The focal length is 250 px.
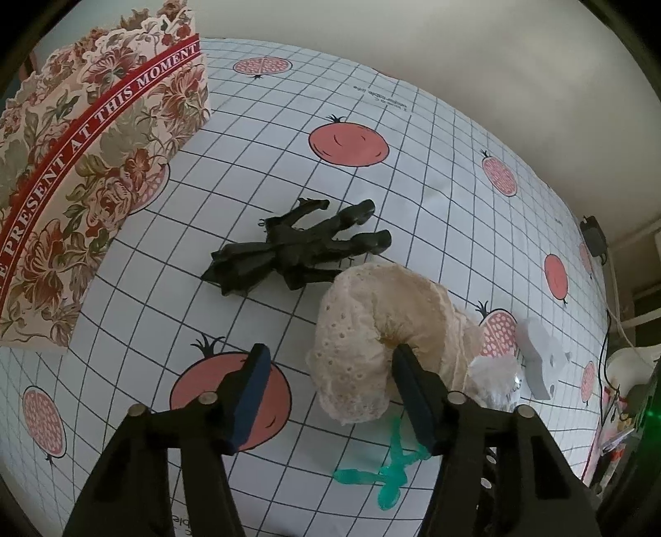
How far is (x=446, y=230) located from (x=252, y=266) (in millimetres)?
156

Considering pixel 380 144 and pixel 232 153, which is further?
pixel 380 144

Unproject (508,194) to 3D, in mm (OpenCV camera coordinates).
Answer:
(215, -107, 237)

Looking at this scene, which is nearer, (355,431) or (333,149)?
(355,431)

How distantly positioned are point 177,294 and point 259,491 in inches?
5.20

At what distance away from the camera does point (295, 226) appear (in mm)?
164

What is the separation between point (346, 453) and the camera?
0.130 metres

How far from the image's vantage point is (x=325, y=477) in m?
0.122

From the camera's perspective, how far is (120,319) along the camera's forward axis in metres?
0.122

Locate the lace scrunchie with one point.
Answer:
(372, 330)

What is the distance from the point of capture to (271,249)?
131 mm

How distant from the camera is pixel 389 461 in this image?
0.434 ft

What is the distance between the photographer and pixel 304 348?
144 millimetres

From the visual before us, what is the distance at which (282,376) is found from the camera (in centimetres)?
13.6

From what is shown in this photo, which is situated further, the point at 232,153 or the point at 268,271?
the point at 232,153

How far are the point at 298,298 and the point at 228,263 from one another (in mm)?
47

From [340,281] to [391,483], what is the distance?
12.2 centimetres

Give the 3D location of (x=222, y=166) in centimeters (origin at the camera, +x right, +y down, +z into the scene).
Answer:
(-8.0, -8.8, 16.6)
